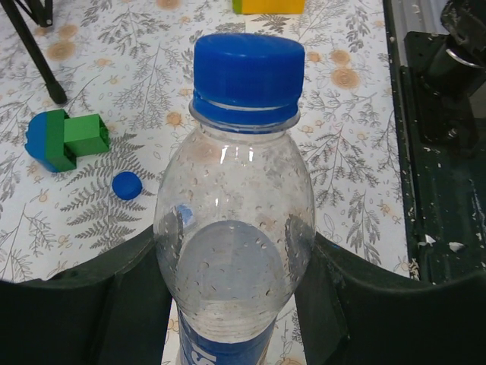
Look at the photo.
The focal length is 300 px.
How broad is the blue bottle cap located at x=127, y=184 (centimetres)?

Around 3.2 centimetres across.

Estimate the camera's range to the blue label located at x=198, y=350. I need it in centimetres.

Its depth is about 12.6 centimetres.

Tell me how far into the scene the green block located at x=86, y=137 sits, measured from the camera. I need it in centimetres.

Roughly 32.3 centimetres.

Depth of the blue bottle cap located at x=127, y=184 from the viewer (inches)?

Estimated at 12.7 inches.

